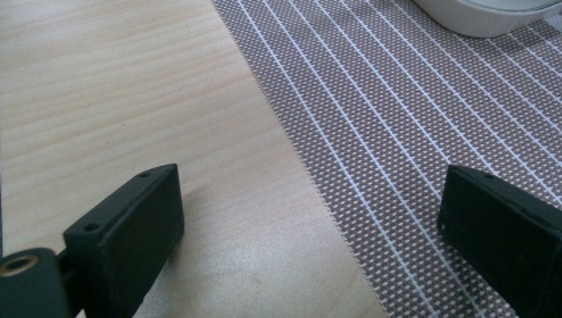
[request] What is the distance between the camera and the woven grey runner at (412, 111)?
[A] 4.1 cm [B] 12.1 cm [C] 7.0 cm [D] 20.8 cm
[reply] B
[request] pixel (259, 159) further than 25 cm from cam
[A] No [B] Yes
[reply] A
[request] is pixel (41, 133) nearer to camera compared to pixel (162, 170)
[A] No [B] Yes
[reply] A
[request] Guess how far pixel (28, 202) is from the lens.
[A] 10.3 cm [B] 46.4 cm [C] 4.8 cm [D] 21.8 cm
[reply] A
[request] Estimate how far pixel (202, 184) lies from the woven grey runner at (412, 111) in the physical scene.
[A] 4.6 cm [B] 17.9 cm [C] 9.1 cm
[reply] C
